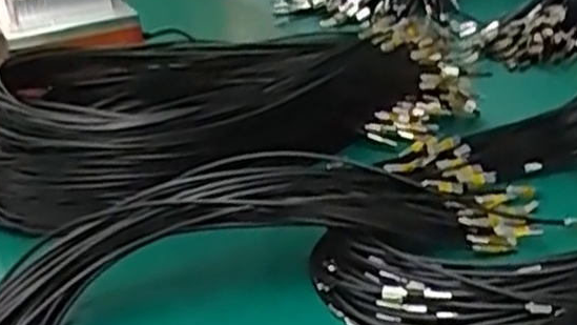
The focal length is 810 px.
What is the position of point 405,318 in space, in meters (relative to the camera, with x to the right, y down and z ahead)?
(0.076, 0.101, 0.521)

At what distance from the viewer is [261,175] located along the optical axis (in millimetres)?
608

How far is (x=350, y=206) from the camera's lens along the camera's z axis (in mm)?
596

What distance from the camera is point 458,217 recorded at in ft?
2.015

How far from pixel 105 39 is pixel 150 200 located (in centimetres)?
39.6

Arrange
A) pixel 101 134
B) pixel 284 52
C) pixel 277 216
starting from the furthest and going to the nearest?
pixel 284 52 > pixel 101 134 > pixel 277 216

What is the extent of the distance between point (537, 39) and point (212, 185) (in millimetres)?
572

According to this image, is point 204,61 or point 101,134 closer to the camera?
point 101,134

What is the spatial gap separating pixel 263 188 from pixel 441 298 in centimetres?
16.6

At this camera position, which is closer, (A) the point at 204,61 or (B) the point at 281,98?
(B) the point at 281,98

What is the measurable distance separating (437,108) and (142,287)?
0.387m

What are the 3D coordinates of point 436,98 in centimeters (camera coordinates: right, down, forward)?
(15.4, -6.7, 83.4)

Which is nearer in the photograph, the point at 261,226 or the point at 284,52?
the point at 261,226

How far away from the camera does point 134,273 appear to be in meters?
0.599

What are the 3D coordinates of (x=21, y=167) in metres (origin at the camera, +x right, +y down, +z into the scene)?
(-0.236, 0.005, 0.726)

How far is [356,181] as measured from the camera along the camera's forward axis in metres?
0.618

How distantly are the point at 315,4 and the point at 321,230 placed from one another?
2.422 feet

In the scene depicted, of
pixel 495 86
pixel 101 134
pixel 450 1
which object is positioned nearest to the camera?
pixel 101 134

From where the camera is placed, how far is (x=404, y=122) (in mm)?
832

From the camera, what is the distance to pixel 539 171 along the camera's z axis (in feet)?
2.327

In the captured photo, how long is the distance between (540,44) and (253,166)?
0.537 m

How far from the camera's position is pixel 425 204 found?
0.615 metres

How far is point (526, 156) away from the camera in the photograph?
0.703 meters
